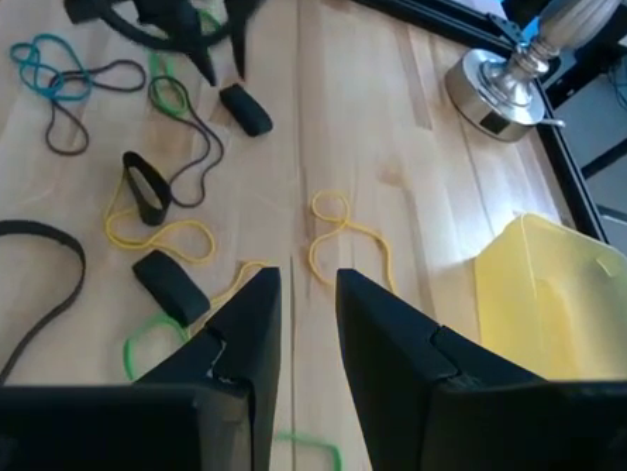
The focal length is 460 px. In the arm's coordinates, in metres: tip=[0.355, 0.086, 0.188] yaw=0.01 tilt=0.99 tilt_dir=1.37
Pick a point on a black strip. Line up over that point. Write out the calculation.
Black strip: pixel (3, 229)
Going straight down, the gripper lands at: (185, 430)
Offset right in the image ≈ -0.127 m
Offset up in the image ≈ 0.105 m
Image right, in the arm's axes = (cos(yaw), sin(yaw)) = (cos(0.01), sin(0.01)) = (1.000, 0.010)
Image up, in the arm's axes = (-sin(yaw), cos(yaw)) = (-0.010, 1.000)
Move = offset right × image right + offset up × image up = -0.127 × (1.000, 0.010) + 0.105 × (-0.010, 1.000) = (-0.128, 0.104) m
Target = tip + move = (0.355, 0.086) + (-0.128, 0.104) = (0.227, 0.190) m
Length of the move = √((-0.128)² + 0.104²) = 0.165 m
Lined up before moving (within 0.02 m)? 0.165 ≥ 0.02, so no
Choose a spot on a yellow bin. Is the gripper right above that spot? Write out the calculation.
Yellow bin: pixel (564, 320)
Going straight down, the gripper lands at: (185, 430)
Offset right in the image ≈ 0.351 m
Offset up in the image ≈ 0.115 m
Image right, in the arm's axes = (cos(yaw), sin(yaw)) = (cos(0.01), sin(0.01)) = (1.000, 0.010)
Image up, in the arm's axes = (-sin(yaw), cos(yaw)) = (-0.010, 1.000)
Move = offset right × image right + offset up × image up = 0.351 × (1.000, 0.010) + 0.115 × (-0.010, 1.000) = (0.350, 0.119) m
Target = tip + move = (0.355, 0.086) + (0.350, 0.119) = (0.705, 0.205) m
Length of the move = √(0.350² + 0.119²) = 0.370 m
Lined up (within 0.02 m)? 0.370 ≥ 0.02, so no
